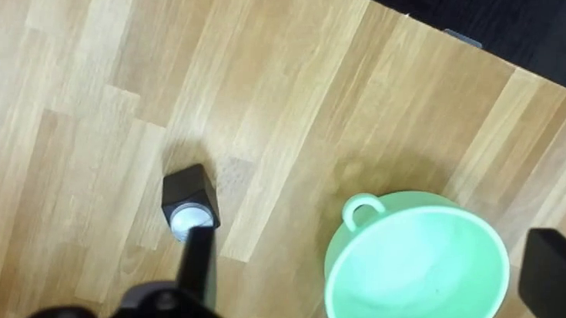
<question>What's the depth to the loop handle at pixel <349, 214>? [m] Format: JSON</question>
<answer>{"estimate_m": 0.449}</answer>
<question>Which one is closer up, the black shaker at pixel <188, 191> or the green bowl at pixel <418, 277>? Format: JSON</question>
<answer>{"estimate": "black shaker"}</answer>
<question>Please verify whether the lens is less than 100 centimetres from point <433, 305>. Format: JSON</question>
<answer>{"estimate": true}</answer>
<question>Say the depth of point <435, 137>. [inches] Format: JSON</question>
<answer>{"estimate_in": 19.0}</answer>
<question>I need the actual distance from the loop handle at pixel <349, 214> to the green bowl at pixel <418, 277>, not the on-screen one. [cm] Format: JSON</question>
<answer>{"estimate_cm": 13.3}</answer>
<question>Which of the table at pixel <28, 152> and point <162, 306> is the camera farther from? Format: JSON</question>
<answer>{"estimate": "table at pixel <28, 152>"}</answer>
